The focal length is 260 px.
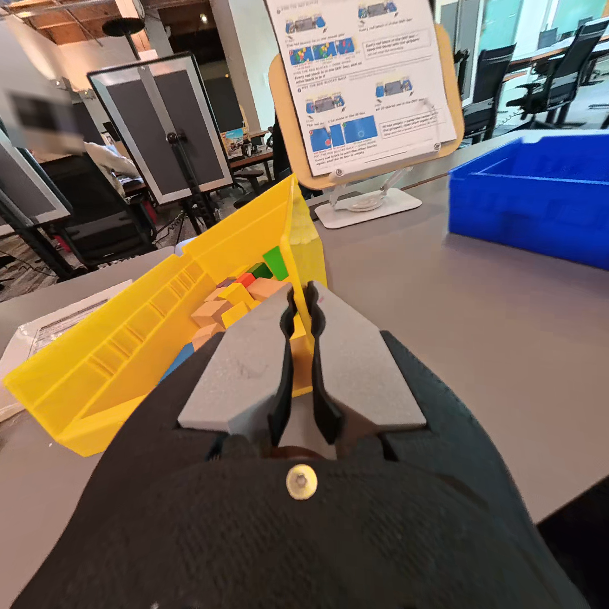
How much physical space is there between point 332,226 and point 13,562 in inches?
23.65

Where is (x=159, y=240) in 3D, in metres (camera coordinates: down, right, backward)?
(-0.794, -1.797, -3.157)

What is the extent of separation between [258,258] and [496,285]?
33.4 centimetres

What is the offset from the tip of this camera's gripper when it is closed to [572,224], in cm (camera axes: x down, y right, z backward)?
(-8.3, 32.8, -15.9)

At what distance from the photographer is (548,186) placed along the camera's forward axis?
308 mm

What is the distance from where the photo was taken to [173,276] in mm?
330

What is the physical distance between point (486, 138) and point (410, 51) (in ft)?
11.90

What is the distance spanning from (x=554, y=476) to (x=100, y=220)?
2.34 meters

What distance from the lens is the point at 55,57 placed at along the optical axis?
469.1 centimetres

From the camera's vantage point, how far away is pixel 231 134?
2.42 meters

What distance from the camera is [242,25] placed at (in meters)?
4.96

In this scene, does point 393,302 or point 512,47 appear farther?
point 512,47

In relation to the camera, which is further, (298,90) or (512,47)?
(512,47)

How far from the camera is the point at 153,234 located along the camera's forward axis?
2039 mm

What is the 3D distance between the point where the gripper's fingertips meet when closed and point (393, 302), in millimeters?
227

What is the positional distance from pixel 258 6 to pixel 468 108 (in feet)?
16.84

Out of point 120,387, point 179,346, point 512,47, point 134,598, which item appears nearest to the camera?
point 134,598

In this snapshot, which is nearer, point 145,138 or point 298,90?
point 298,90

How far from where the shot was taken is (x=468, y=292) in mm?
331

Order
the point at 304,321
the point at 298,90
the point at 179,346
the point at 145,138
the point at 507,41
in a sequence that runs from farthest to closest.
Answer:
the point at 507,41
the point at 145,138
the point at 298,90
the point at 179,346
the point at 304,321

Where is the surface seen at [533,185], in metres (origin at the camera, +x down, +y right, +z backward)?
(-0.148, 0.286, -0.319)

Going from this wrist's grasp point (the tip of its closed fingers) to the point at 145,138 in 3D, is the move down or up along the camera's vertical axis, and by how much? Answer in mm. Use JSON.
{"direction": "up", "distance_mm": 439}

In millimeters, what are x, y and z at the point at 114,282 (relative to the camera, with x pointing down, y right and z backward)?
(-50, -433, -583)

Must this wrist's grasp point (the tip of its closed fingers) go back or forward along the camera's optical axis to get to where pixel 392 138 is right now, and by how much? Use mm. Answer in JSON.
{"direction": "forward", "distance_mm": 320}

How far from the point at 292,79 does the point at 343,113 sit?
105 millimetres

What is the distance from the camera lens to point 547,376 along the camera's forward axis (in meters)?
0.23

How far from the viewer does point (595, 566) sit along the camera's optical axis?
19.4 centimetres
